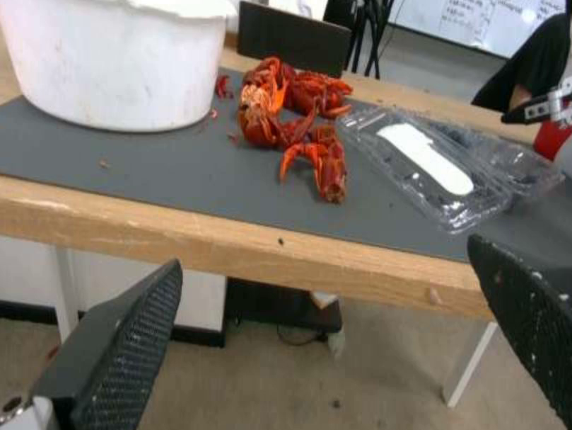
Q: What's the straight distance from the spot at pixel (389, 356) over to the spot at pixel (223, 399)?
a: 275.6 cm
b: 64.3 cm
c: 133.1 cm
d: 570.4 cm
A: b
Q: How much more distant than the spot at pixel (208, 163) is the spot at pixel (223, 399)?
a: 262.1 cm
b: 73.9 cm
c: 139.1 cm
d: 39.2 cm
A: b
Q: Give me the depth of the spot at pixel (40, 424).
a: 60.6 cm
b: 6.3 cm
c: 28.5 cm
d: 13.4 cm
A: b
Q: What's the distance to the spot at pixel (57, 334) from the camera position?
a: 114.3 cm
b: 194.1 cm
A: a
Q: In three-dimensional space, how far apart are the spot at pixel (322, 66) and the spot at pixel (57, 334)?
a: 152.1 cm
b: 107.4 cm
c: 75.8 cm
d: 215.4 cm
A: b
Q: Which one is deeper in the image, the spot at pixel (469, 33) or the spot at pixel (322, 66)?
a: the spot at pixel (469, 33)
b: the spot at pixel (322, 66)
A: a
Q: I'd like to know the distance between the spot at pixel (469, 33) and the spot at pixel (40, 424).
a: 215.4 cm
b: 317.6 cm
A: b
Q: How far from the camera would you say the spot at pixel (389, 356) is?
a: 130.7 cm
b: 64.1 cm
c: 91.5 cm
A: a
